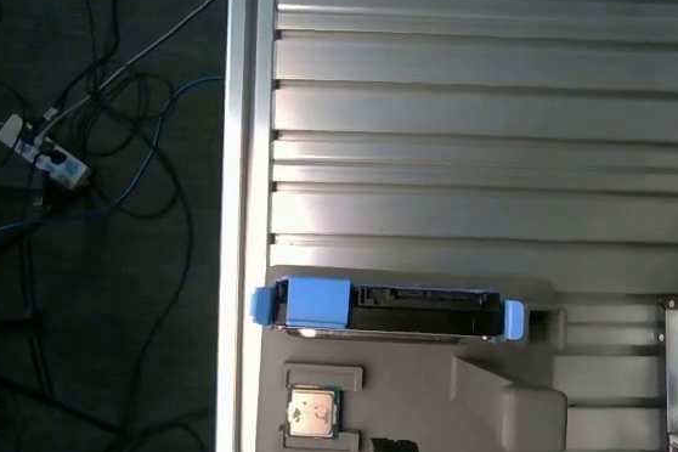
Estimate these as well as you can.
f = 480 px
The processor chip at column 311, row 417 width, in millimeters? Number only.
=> 34
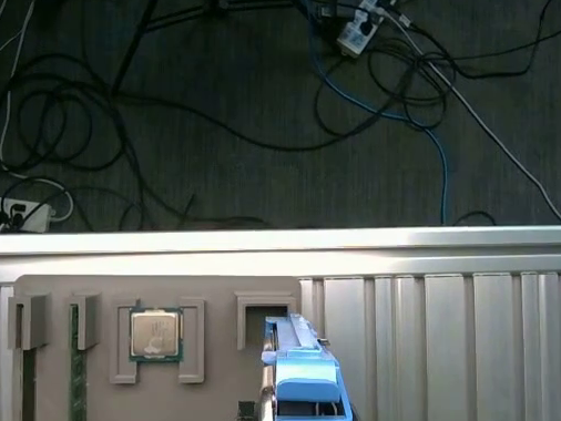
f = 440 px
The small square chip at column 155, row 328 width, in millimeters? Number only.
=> 34
